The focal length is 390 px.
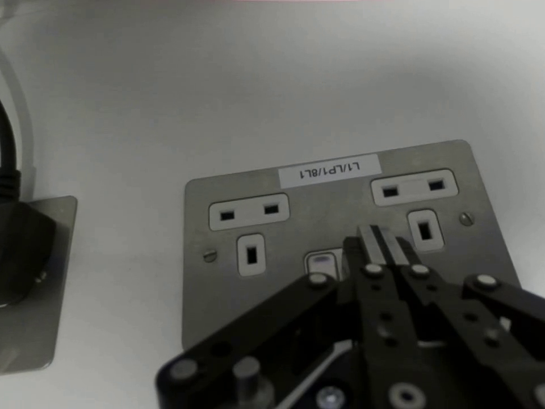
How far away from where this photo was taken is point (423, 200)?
0.593 feet

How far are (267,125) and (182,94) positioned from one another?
0.193 feet

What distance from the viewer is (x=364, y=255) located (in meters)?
0.140

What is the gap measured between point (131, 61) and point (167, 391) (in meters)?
0.226

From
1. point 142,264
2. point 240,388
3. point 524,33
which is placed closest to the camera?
point 240,388

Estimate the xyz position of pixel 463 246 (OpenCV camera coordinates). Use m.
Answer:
(0.085, 0.019, 0.168)

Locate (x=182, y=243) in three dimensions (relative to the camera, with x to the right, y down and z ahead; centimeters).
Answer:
(-4.4, 1.9, 19.3)

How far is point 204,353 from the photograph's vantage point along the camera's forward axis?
90mm

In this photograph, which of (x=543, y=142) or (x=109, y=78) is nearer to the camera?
(x=543, y=142)

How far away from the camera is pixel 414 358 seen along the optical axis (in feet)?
0.257

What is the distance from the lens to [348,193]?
189 mm

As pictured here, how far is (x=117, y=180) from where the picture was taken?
216mm

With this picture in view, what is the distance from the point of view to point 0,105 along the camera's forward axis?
0.230 meters

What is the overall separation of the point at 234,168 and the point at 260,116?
3.5cm

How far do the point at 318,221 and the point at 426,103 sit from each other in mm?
89

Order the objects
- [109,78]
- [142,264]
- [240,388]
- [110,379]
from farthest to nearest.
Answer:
[109,78]
[142,264]
[110,379]
[240,388]

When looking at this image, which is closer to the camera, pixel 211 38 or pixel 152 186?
pixel 152 186

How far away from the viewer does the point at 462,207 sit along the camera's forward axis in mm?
176

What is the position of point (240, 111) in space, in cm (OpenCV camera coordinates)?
(-1.8, -5.3, 22.2)

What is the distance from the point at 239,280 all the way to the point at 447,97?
0.476 feet

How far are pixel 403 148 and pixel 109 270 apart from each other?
0.157 meters

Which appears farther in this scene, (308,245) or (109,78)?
(109,78)

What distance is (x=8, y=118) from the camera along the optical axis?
0.230 m
